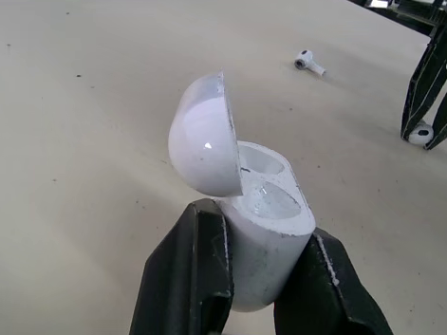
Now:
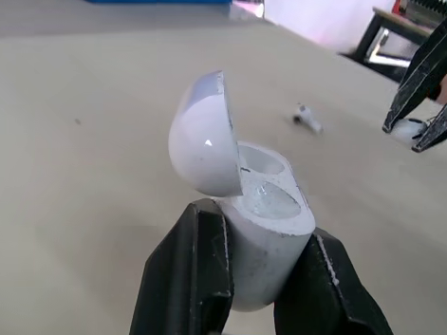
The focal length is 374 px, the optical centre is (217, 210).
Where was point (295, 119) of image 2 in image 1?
[297, 63]
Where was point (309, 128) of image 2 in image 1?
[312, 72]
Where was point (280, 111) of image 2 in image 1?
[283, 57]
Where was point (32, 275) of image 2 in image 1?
[50, 219]
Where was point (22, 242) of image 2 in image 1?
[37, 189]
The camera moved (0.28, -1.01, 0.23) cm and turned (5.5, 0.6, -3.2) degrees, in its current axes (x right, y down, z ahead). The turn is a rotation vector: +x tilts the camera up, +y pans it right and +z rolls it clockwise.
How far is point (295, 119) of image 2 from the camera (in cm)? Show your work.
Same point in image 1: (297, 63)
Lens distortion: small
Corrected for the turn = (297, 63) rotated by (-5.5, -0.6, 3.2) degrees = (297, 108)
Shift in y = 108 − 119 = -11 px
Pixels from centre = 108 − 210 = -102 px
Depth = (focal length × move down − pixels from centre × move ahead) / shift = (374 × (-1.01) − (-102) × 0.23) / (-11) = (-377.74 − (-23.46)) / (-11) = -354.28 / (-11) = 32.2 cm
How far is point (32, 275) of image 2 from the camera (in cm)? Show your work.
Same point in image 1: (50, 219)
Lens distortion: small
Corrected for the turn = (50, 219) rotated by (-5.5, -0.6, 3.2) degrees = (43, 246)
Shift in y = 246 − 275 = -29 px
Pixels from centre = 246 − 210 = 36 px
Depth = (focal length × move down − pixels from centre × move ahead) / shift = (374 × (-1.01) − 36 × 0.23) / (-29) = (-377.74 − 8.28) / (-29) = -386.02 / (-29) = 13.3 cm
